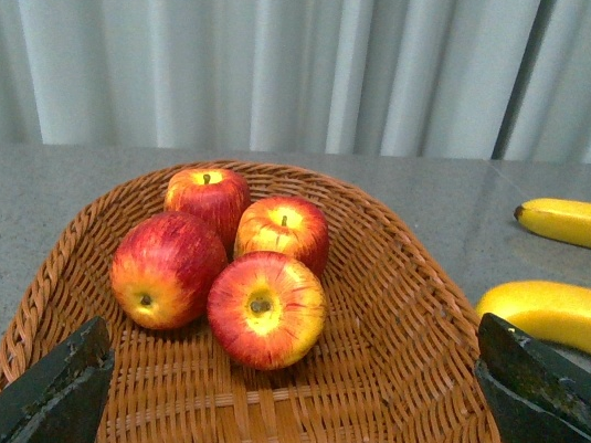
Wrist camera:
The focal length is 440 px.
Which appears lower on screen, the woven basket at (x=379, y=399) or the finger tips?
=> the woven basket at (x=379, y=399)
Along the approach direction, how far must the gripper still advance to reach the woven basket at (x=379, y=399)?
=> 9.1 cm
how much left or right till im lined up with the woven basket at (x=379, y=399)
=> 6.7 cm to the right
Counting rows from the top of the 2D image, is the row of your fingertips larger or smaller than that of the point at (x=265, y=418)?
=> smaller
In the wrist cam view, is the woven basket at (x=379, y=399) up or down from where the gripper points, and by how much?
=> 14.0 cm down
